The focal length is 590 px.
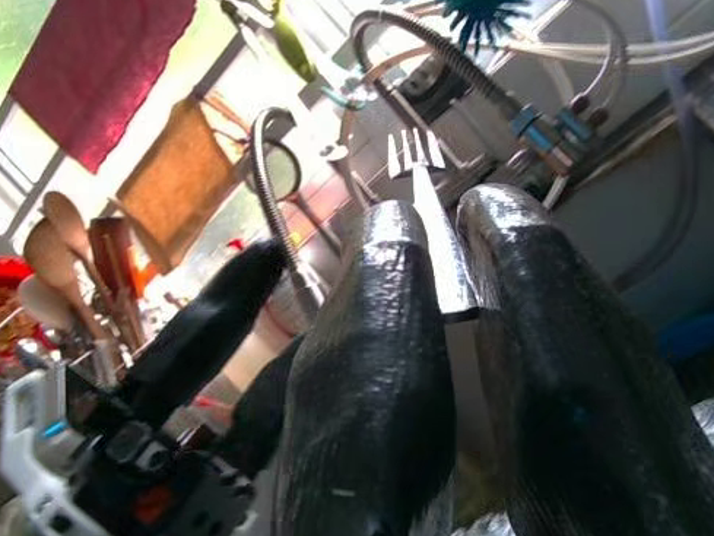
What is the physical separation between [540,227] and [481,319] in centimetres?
1.4

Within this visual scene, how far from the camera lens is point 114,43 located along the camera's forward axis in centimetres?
70.4

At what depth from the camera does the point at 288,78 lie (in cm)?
59.4

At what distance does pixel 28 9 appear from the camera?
2.609ft

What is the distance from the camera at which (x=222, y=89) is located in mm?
706

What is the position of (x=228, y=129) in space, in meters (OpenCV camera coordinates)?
(-0.159, -0.171, 0.716)

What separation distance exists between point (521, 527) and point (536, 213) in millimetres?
40

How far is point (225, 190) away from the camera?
742mm

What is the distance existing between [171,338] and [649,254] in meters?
0.454

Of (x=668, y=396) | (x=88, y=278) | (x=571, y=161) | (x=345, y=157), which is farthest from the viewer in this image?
(x=88, y=278)

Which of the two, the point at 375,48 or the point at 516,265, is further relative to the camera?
the point at 375,48

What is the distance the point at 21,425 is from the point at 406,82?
0.489 m

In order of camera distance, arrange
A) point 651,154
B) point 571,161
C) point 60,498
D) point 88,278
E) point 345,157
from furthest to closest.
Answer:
1. point 88,278
2. point 345,157
3. point 651,154
4. point 571,161
5. point 60,498

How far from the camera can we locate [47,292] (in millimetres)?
755

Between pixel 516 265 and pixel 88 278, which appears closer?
pixel 516 265

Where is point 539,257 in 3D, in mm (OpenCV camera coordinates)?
(21, -1, 68)

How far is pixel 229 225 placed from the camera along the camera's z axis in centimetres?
76.2

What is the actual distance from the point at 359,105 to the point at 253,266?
400mm

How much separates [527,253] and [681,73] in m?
0.476

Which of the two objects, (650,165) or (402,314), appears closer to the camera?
(402,314)

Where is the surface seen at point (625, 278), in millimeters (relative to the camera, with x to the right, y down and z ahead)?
(253, 9, 540)

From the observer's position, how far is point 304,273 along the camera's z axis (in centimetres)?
46.4

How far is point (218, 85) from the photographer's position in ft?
2.307
